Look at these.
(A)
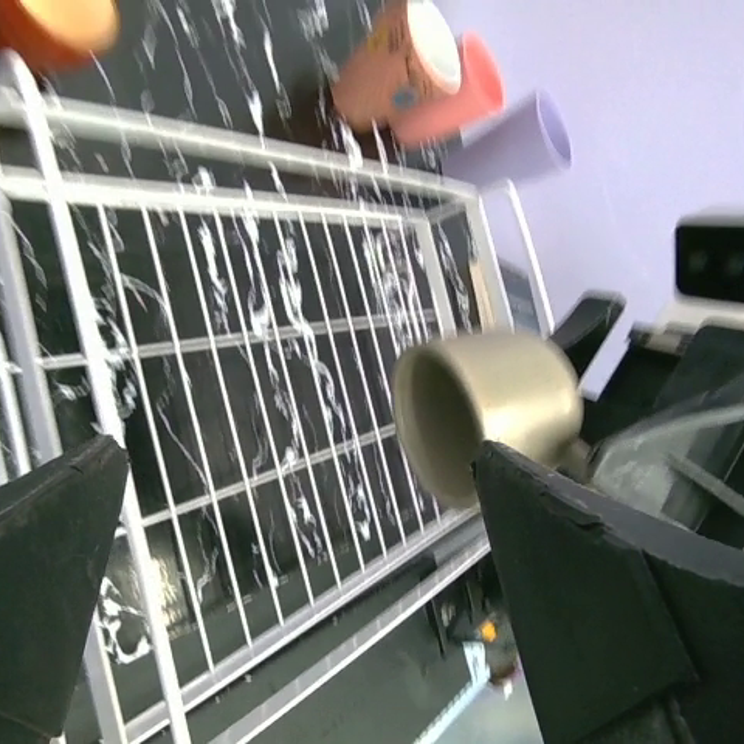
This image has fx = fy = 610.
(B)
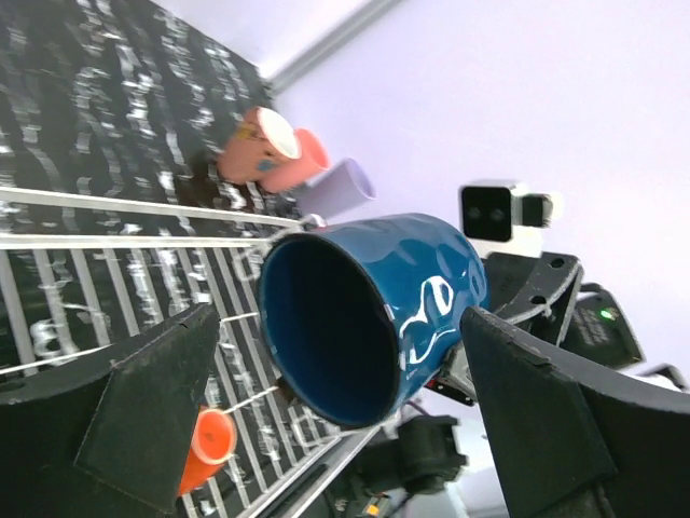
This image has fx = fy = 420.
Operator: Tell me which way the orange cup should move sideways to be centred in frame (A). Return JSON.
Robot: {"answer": "right"}
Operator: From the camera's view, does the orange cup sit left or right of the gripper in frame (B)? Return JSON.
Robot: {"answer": "left"}
